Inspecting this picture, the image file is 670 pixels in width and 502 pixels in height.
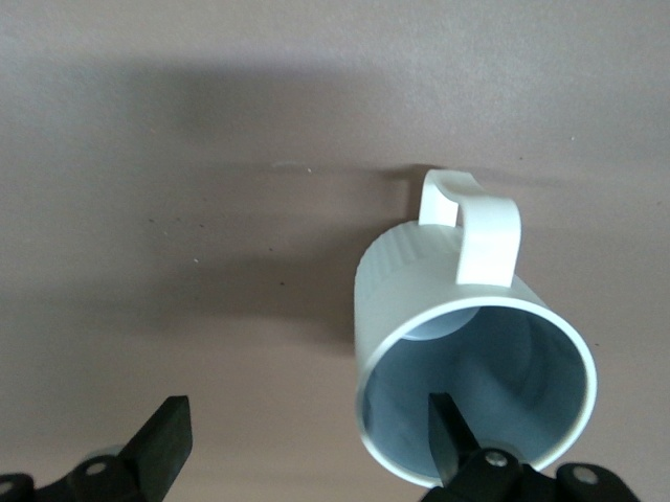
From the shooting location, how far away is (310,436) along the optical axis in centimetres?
27.3

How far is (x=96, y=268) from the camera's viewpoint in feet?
0.753

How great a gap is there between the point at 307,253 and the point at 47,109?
14.8 cm

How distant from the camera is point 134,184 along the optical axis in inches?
8.34

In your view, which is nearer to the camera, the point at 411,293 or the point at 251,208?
the point at 411,293

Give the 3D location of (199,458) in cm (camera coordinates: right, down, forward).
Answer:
(-9.7, 14.5, 28.2)

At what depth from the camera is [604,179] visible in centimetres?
20.6

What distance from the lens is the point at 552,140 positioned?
20.0cm

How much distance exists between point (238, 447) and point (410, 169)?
0.217m

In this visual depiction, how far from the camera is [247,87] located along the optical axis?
19.4 centimetres

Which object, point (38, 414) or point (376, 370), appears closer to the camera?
point (376, 370)

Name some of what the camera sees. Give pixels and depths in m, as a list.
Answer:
- cup (419,303): 0.134 m

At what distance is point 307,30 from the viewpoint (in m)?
0.184

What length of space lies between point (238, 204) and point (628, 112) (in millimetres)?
199

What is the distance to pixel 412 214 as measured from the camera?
0.707 feet

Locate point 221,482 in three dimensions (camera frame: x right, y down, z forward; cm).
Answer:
(-8.4, 16.6, 29.0)

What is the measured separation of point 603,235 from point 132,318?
0.272 m

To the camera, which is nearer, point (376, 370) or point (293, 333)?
point (376, 370)
